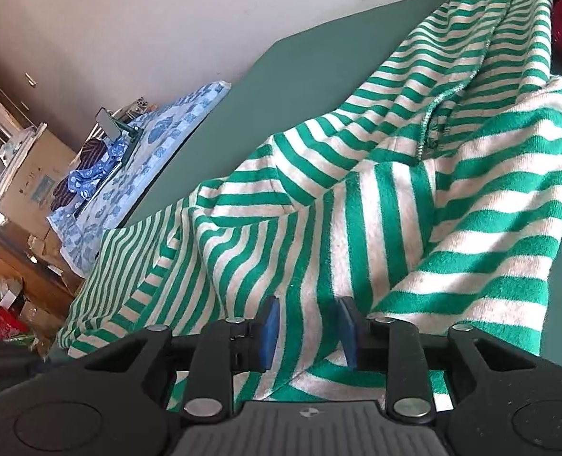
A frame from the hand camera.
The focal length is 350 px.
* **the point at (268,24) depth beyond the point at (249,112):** 14.4 centimeters.
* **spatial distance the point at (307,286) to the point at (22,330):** 209.2 centimeters.
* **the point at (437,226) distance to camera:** 15.8 centimeters.
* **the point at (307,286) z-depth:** 17.1 centimeters.
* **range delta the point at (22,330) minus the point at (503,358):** 148.2 centimeters.
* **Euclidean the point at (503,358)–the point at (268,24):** 64.2 centimeters.
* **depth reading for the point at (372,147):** 23.5 centimeters.
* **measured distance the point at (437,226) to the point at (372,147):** 9.5 centimeters.
